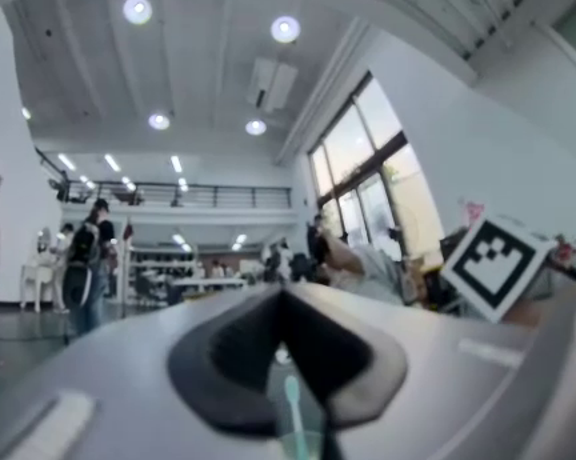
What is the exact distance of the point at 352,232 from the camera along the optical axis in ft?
14.823

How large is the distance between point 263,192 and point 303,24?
488.9cm

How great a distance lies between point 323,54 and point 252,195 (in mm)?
4573

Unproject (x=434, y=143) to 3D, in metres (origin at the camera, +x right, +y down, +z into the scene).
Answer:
(1.945, -1.044, 2.141)

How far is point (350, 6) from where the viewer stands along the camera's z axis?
0.789m

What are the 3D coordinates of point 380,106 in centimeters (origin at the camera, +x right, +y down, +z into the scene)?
(185.0, -231.9, 319.7)

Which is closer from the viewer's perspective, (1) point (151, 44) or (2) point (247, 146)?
(1) point (151, 44)

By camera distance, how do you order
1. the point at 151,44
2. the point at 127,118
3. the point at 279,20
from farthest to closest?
the point at 127,118, the point at 151,44, the point at 279,20

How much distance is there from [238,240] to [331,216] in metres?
3.823

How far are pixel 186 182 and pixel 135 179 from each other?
1767 mm

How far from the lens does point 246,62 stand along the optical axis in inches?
145.35

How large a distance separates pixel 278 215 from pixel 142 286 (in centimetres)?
416.8

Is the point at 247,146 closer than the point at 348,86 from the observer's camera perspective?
No

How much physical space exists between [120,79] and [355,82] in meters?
6.111

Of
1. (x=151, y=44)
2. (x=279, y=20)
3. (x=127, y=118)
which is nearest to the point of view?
(x=279, y=20)

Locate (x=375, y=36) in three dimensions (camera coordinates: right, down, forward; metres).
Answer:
(1.732, -3.497, 2.486)

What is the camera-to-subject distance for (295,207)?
6516 millimetres

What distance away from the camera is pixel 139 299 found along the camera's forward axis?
4.240 metres

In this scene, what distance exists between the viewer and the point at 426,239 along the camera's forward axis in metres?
2.809

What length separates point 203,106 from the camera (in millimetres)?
4887

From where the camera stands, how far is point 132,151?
4.832 meters

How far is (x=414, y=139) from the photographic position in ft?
7.867

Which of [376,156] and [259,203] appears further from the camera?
[259,203]
